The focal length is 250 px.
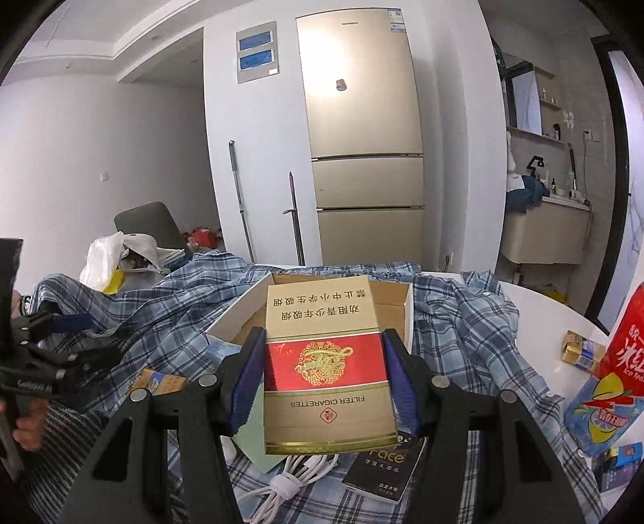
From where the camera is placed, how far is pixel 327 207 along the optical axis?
1164 millimetres

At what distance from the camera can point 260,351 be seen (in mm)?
102

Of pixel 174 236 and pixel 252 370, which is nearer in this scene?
pixel 252 370

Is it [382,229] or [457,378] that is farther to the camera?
[382,229]

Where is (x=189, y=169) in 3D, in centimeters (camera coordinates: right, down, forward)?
(-180.3, -136.7, 285.9)

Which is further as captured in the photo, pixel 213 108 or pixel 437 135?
pixel 213 108

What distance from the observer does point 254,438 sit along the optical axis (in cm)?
17.3

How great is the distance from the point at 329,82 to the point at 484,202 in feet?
3.157

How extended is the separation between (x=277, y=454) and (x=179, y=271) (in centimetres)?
49.5

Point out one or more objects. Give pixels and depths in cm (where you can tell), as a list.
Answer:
- blue plaid shirt (181, 298): 41.4 cm
- open cardboard box (393, 302): 37.3 cm
- fridge (362, 161): 103.4 cm
- blue packet (604, 407)
- black booklet (382, 468): 14.0 cm
- gold battery pack (580, 350)

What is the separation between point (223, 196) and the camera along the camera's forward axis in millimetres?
1770

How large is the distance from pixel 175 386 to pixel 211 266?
0.347 metres

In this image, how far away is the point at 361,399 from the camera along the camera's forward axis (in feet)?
0.303

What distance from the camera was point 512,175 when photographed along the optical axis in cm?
96.4

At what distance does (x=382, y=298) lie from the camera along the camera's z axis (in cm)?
37.6

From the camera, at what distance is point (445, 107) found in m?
1.135

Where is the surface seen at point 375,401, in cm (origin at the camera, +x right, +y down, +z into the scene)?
(2.3, 5.5, 9.1)

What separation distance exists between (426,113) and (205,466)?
178.3 centimetres
